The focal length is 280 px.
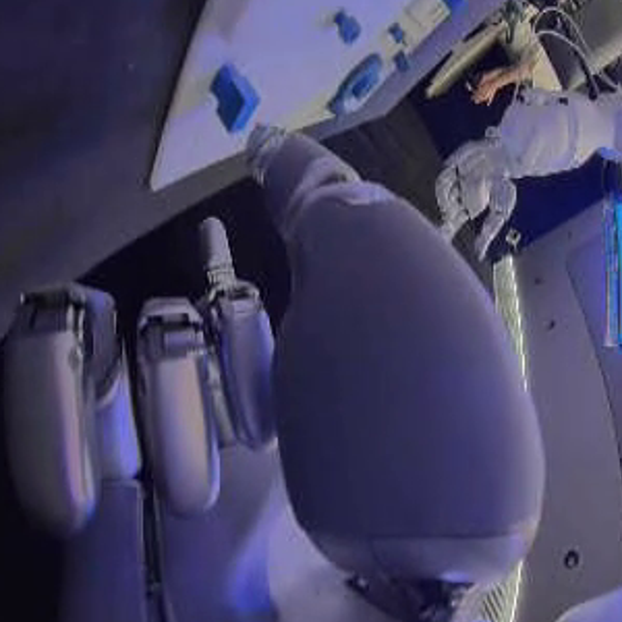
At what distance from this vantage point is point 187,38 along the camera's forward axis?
3.71 inches

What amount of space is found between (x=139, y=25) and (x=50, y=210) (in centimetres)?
9.6

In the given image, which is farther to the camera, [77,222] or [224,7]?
[77,222]

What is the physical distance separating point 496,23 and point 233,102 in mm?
1874

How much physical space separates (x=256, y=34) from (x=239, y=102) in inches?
1.19

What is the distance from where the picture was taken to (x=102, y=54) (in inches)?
2.70

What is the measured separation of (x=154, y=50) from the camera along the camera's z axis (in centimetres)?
8.7

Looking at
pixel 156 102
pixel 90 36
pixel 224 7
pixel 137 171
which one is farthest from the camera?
pixel 137 171

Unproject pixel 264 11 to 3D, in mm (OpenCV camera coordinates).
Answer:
(-19, -101, 89)

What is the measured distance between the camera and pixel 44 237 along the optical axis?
117 mm

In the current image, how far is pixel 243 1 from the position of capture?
0.260 feet

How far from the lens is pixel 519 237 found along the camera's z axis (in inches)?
102.29

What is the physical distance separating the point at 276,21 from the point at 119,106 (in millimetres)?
82

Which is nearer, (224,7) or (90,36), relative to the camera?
(90,36)

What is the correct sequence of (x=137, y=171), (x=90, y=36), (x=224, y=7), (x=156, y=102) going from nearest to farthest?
1. (x=90, y=36)
2. (x=224, y=7)
3. (x=156, y=102)
4. (x=137, y=171)

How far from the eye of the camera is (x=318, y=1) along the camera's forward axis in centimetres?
10.4

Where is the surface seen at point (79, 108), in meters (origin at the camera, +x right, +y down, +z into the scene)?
(-0.097, -0.066, 0.079)

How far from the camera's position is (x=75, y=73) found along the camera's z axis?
0.065m

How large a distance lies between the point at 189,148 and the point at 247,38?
0.296ft

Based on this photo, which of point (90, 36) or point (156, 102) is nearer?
point (90, 36)

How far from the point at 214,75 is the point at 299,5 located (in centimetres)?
5.5

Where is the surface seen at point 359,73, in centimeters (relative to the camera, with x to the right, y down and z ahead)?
(5.5, -20.1, 25.1)

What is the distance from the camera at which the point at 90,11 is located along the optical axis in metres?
0.051
